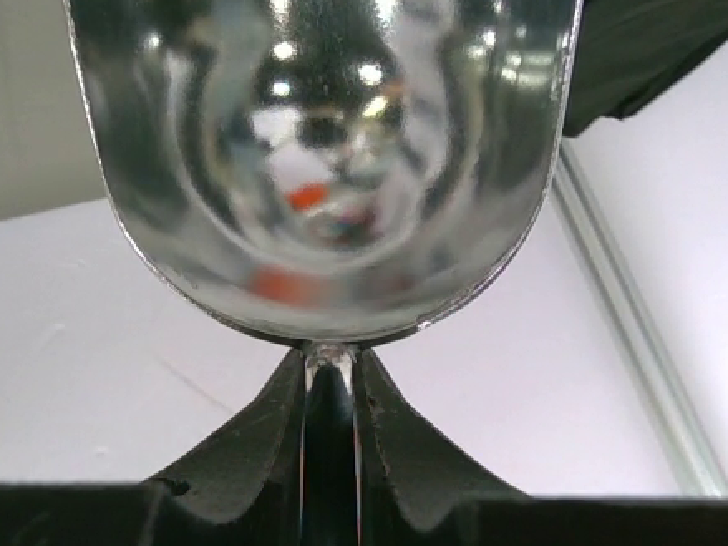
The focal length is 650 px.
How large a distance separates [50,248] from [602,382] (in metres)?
0.512

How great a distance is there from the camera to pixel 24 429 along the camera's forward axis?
430mm

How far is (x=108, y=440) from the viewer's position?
0.450 m

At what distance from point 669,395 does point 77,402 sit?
541 mm

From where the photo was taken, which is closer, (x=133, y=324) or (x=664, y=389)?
(x=133, y=324)

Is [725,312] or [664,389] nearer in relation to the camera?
[725,312]

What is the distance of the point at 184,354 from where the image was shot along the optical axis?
48.6 centimetres

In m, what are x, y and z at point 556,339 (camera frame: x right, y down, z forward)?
(0.186, 0.064, 0.634)

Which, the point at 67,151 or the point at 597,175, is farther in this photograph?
the point at 597,175

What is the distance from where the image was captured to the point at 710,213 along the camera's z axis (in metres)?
0.581

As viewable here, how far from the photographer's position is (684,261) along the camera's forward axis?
2.022ft

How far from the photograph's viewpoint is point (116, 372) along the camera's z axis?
46.3 cm

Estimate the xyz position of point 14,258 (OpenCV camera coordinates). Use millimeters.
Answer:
(-247, -10, 450)

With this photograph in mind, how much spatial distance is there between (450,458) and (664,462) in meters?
0.656

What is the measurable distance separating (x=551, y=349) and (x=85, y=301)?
0.419 meters

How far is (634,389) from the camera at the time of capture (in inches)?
25.94

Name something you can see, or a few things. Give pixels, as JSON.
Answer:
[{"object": "shiny scoop", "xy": [317, 82]}]

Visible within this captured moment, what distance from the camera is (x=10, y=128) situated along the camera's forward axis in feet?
1.073
